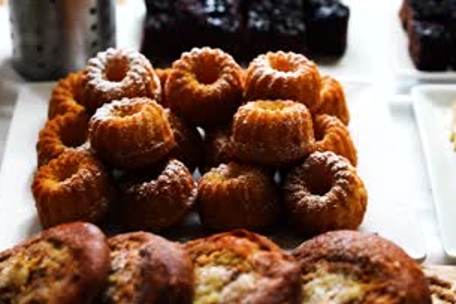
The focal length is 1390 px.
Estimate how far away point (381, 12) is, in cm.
142.2
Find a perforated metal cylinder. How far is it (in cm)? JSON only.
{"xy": [59, 5], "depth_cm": 126.8}
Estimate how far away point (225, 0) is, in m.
1.349
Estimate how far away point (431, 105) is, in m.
1.258
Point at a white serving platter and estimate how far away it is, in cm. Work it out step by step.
Pixel: (362, 131)
Endpoints: (0, 175), (401, 175)
Apparent size = 401 − 0 = 401 px
Real size ≈ 33.1 cm
Distance = focal length × real size ÷ apparent size = 1390 × 33.1 ÷ 401 = 114.7 cm
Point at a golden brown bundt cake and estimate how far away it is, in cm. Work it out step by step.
Pixel: (132, 132)
Endpoints: (90, 131), (172, 135)
Apparent size = √((172 − 90)² + (135 − 131)²) = 82 px
Real size ≈ 6.4 cm
Distance = focal length × real size ÷ apparent size = 1390 × 6.4 ÷ 82 = 108.5 cm
